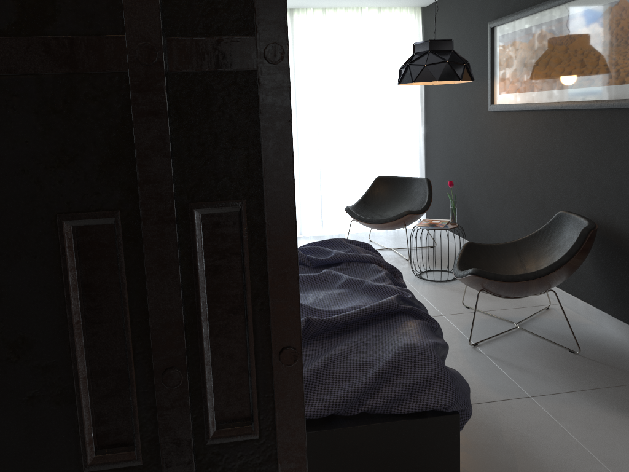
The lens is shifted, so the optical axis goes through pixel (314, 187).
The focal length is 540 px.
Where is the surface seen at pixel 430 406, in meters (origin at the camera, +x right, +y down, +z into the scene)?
(0.39, 0.74, 1.82)

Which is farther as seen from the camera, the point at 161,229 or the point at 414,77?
the point at 414,77

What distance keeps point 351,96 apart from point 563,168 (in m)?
2.87

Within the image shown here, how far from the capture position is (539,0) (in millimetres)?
3810

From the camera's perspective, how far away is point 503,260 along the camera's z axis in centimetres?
361

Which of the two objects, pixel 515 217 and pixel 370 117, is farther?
pixel 370 117

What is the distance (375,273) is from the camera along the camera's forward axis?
2.72m

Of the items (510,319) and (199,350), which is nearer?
(199,350)

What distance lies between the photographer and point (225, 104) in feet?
1.89

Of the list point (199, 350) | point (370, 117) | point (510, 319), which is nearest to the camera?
point (199, 350)

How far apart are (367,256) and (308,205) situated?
3.31 meters

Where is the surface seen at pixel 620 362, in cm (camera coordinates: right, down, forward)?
(162, 93, 288)

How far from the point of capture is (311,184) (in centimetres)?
606

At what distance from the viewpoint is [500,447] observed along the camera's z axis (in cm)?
220

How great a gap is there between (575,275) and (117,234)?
3.63 metres

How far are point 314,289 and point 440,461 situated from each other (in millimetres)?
981

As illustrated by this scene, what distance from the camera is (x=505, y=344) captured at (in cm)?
315

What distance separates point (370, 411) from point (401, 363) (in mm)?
195

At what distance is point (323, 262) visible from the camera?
2.87 m

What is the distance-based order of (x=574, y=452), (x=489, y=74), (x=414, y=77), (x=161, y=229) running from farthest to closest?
(x=489, y=74) → (x=414, y=77) → (x=574, y=452) → (x=161, y=229)

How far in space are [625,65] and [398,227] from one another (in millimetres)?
2501

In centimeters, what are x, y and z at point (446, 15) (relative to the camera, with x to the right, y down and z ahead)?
(132, -172, 540)

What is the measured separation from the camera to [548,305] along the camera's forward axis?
369cm
